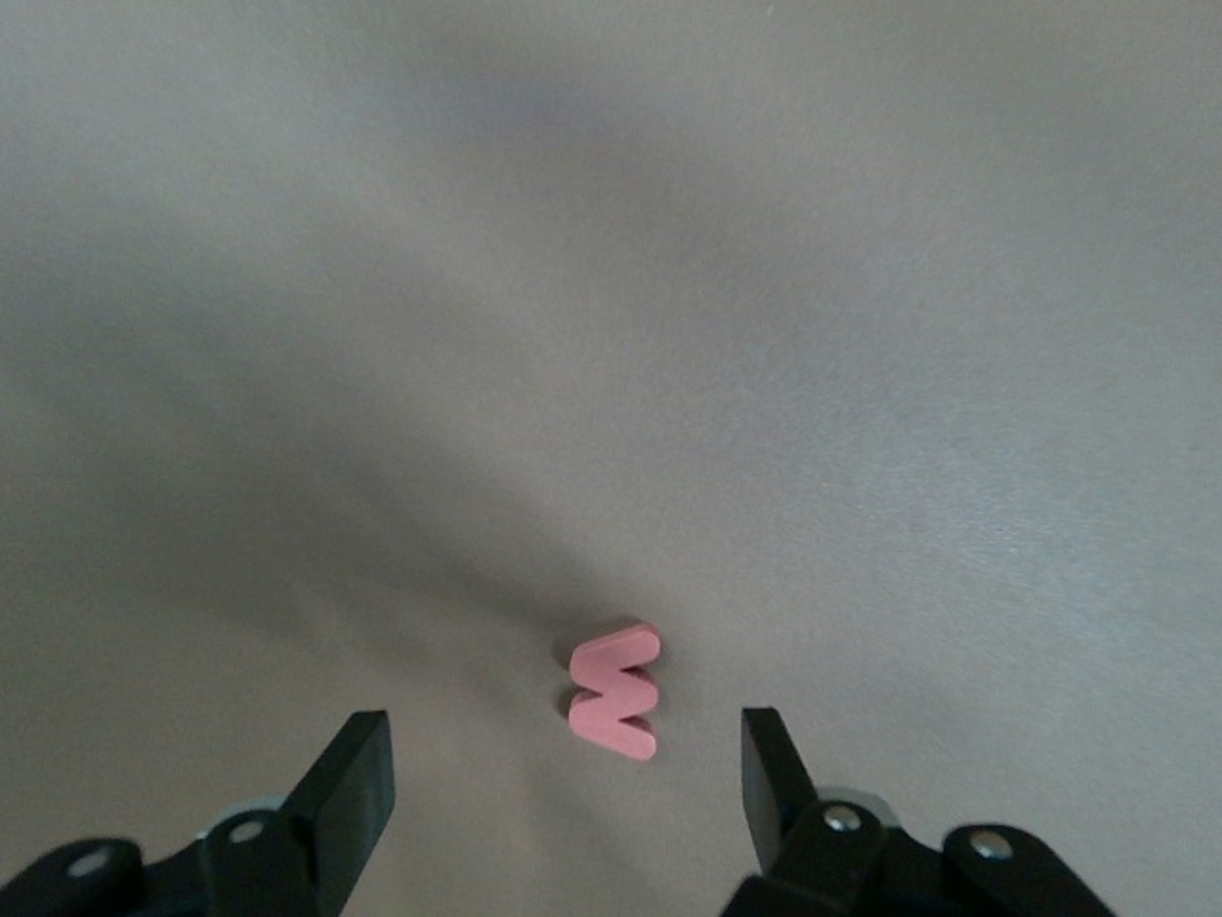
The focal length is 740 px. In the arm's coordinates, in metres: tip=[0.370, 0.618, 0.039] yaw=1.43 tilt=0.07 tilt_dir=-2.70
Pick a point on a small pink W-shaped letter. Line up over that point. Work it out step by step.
Small pink W-shaped letter: at (604, 715)
Spot straight below the gripper: (580, 672)
Error right in the picture: about 0.007 m
Error up in the picture: about -0.011 m
Picture right, in the arm's axes = (cos(yaw), sin(yaw)) = (cos(1.43), sin(1.43)) = (0.140, 0.990)
Picture up, in the arm's axes = (-sin(yaw), cos(yaw)) = (-0.990, 0.140)
Move = error right * picture right + error up * picture up = 0.007 * (0.140, 0.990) + (-0.011) * (-0.990, 0.140) = (0.012, 0.005) m
Goal = tip + move = (0.370, 0.618) + (0.012, 0.005) = (0.382, 0.623) m
Distance to move = sqrt(0.012^2 + 0.005^2) = 0.013 m
Lined up before moving (within 0.02 m)? 0.013 < 0.02, so yes
